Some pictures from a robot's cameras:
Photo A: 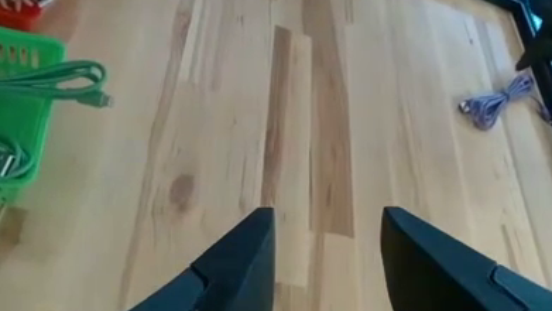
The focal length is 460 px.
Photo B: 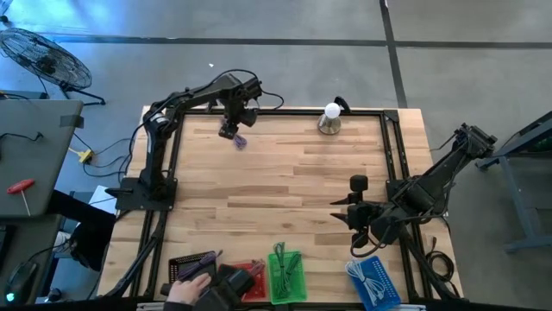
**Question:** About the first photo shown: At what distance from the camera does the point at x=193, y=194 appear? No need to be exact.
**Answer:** The depth is 37 centimetres.

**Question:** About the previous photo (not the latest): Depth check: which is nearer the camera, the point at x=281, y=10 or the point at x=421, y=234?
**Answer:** Looks like the point at x=421, y=234.

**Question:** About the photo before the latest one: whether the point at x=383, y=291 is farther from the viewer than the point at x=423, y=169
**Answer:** no

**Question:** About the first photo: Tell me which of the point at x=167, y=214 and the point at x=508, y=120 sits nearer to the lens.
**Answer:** The point at x=167, y=214 is nearer the lens.

